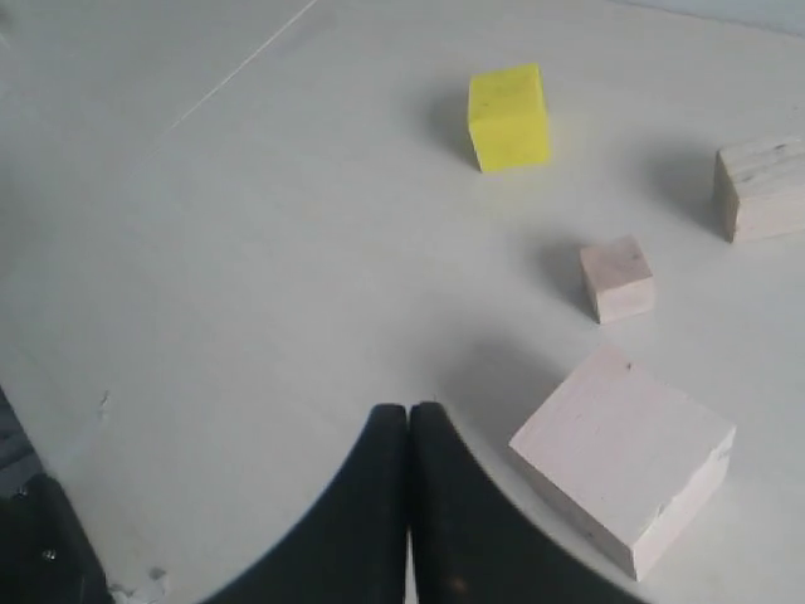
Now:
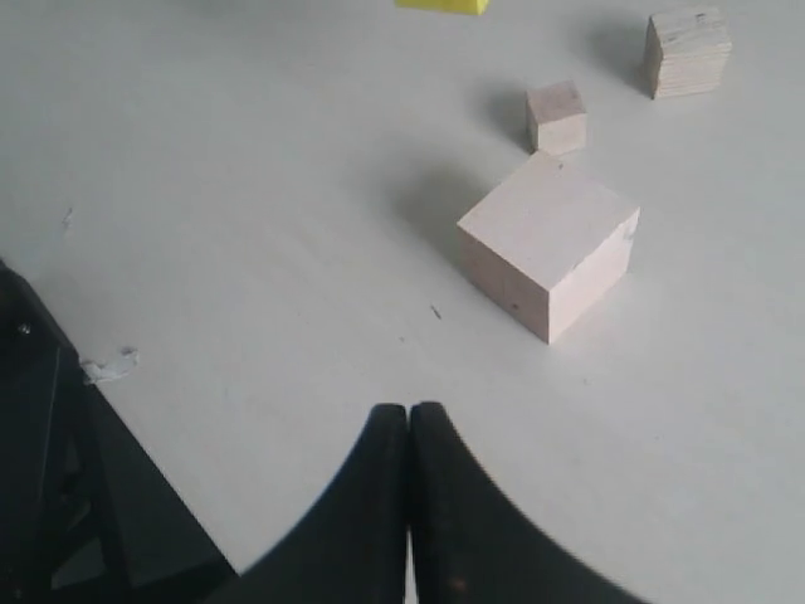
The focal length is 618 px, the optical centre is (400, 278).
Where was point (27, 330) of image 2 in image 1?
[51, 555]
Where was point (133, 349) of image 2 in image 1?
[163, 571]
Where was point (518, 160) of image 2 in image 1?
[577, 327]
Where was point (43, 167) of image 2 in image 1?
[83, 347]
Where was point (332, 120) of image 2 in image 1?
[369, 282]
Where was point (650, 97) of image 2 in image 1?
[728, 241]
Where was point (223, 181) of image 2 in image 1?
[257, 359]
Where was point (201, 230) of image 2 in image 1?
[235, 420]
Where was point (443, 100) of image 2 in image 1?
[487, 253]
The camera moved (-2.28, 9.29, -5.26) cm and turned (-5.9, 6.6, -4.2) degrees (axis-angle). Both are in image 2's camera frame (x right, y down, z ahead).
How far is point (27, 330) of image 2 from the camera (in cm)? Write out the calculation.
Same point in image 1: (51, 555)
Lens distortion: small
Corrected for the turn = (51, 555) rotated by (5.9, -6.6, 4.2) degrees = (-52, 470)
Disparity in y = 470 - 330 = 140 px
Pixels from centre = 470 - 278 = 192 px
Depth = (focal length × move down - pixels from centre × move ahead) / disparity = (618 × 9.29 - 192 × (-5.26)) / 140 = (5741.22 - (-1009.92)) / 140 = 6751.14 / 140 = 48.2 cm
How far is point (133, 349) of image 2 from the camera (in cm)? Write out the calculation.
Same point in image 1: (163, 571)
Lens distortion: small
Corrected for the turn = (163, 571) rotated by (5.9, -6.6, 4.2) degrees = (70, 489)
Disparity in y = 489 - 349 = 140 px
Pixels from centre = 489 - 278 = 211 px
Depth = (focal length × move down - pixels from centre × move ahead) / disparity = (618 × 9.29 - 211 × (-5.26)) / 140 = (5741.22 - (-1109.86)) / 140 = 6851.08 / 140 = 48.9 cm
